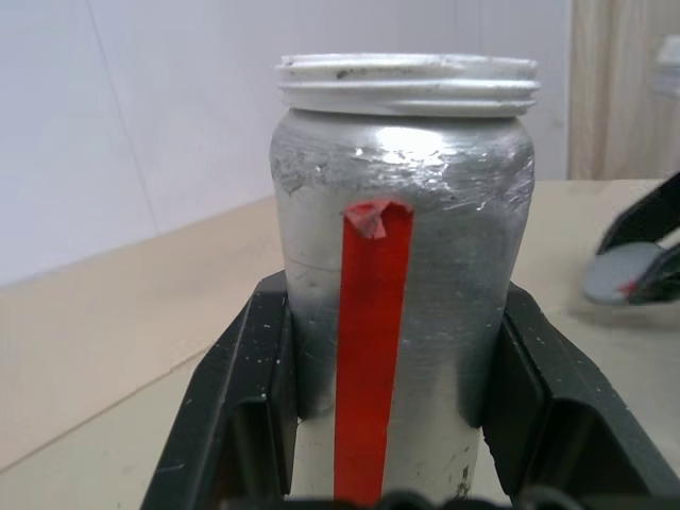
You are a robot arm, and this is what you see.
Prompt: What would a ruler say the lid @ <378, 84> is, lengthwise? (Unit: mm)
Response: 38

